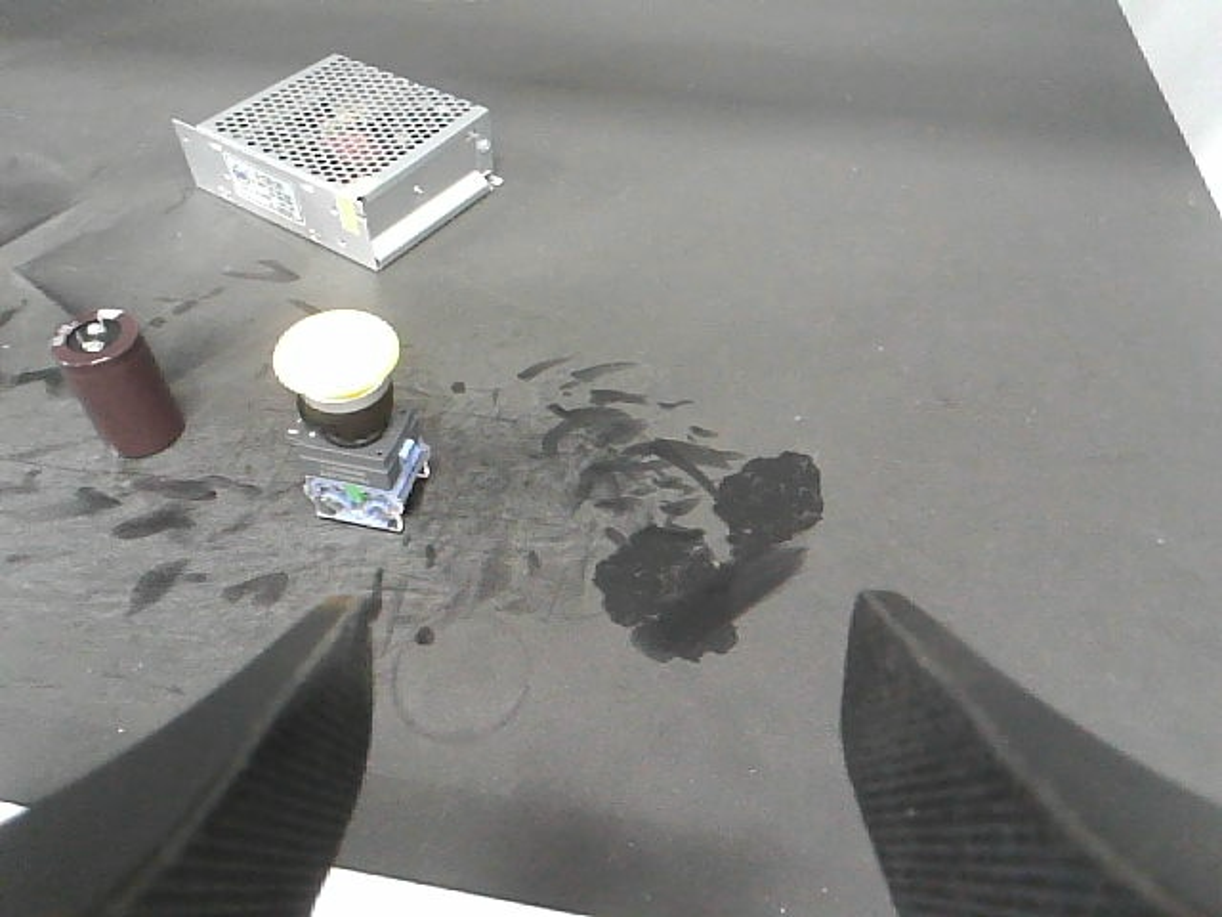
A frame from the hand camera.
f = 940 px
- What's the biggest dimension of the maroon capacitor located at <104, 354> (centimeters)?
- 5.5 centimeters
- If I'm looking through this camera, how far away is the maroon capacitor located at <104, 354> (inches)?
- 13.2 inches
